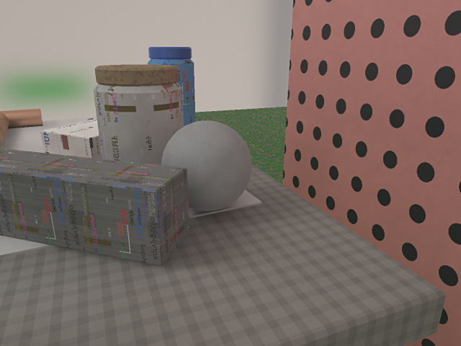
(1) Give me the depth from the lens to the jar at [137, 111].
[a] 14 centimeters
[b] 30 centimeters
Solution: b
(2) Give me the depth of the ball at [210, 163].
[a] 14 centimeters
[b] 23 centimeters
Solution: b
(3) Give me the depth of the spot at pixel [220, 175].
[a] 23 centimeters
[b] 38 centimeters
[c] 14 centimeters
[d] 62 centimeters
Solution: a
